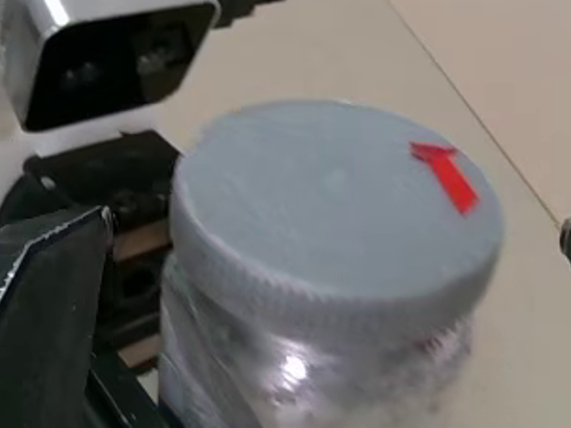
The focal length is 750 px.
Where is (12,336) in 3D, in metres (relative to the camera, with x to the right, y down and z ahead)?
(-0.025, 0.011, 0.069)

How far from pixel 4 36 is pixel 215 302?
0.079 m

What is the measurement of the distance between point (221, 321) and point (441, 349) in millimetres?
29

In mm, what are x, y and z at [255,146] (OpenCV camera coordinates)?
(-5, -10, 110)

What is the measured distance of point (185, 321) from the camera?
0.113m

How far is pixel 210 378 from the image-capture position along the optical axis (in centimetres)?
11.3

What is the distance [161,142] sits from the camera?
0.186 metres

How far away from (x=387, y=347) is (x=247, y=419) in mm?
26

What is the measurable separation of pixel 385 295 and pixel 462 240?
0.016 meters

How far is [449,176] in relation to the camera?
108 mm

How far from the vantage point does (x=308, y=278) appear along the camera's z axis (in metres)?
0.089

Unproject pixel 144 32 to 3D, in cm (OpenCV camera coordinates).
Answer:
(-2.9, -3.7, 14.8)

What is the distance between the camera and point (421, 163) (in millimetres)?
110

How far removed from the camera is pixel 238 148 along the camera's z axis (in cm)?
10.9

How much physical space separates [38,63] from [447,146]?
0.252 ft

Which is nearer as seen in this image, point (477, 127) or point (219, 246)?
point (219, 246)

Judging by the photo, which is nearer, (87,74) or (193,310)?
(193,310)

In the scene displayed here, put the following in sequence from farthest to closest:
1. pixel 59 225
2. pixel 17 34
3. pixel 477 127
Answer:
pixel 477 127, pixel 17 34, pixel 59 225

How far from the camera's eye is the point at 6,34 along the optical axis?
5.59 inches

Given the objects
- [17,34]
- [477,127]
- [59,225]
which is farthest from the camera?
[477,127]

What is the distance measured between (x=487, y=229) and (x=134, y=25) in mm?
80

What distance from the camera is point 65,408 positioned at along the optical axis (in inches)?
3.32

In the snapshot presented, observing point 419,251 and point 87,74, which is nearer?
point 419,251
